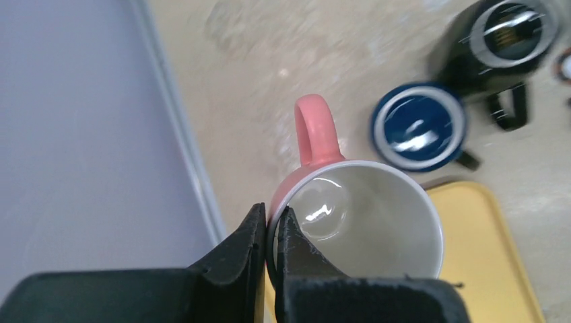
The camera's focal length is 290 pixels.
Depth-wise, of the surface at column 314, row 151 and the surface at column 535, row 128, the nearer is the surface at column 314, row 151.
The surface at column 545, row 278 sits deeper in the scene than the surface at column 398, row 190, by 16.8 cm.
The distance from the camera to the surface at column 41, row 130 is 30.0 cm.
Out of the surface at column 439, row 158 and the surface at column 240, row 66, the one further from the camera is the surface at column 240, row 66.
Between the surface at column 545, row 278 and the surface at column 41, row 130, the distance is 56.0 cm.
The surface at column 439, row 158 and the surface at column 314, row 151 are 16.2 cm apart.
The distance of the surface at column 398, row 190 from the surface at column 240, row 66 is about 30.9 cm.
